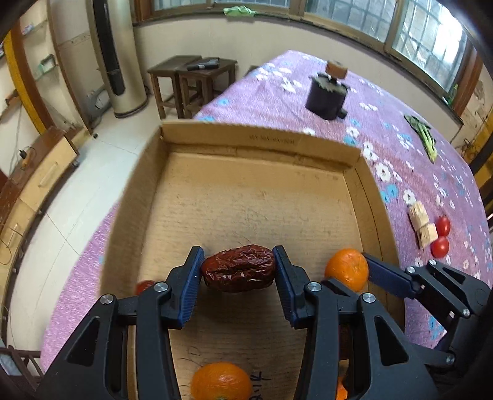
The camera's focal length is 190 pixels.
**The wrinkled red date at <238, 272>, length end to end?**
Approximately 0.042 m

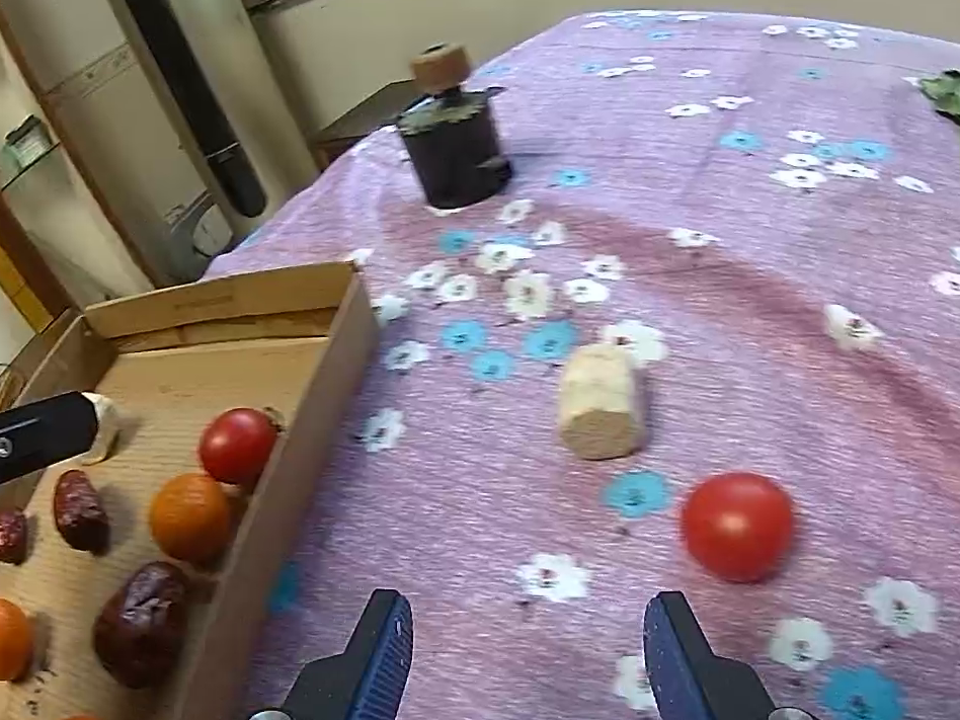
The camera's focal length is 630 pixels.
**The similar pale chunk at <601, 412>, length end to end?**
Approximately 0.039 m

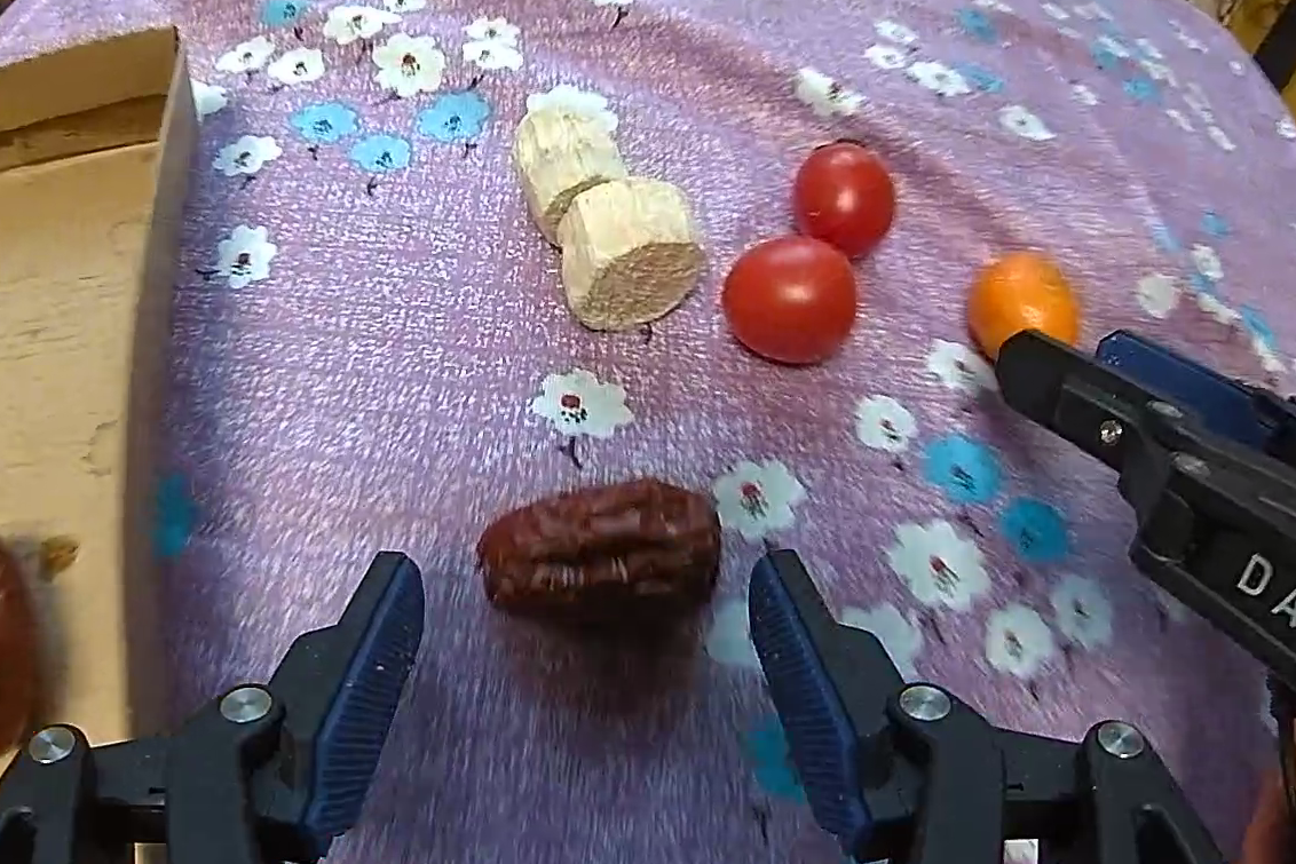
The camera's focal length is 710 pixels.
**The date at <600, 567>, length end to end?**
Approximately 0.043 m

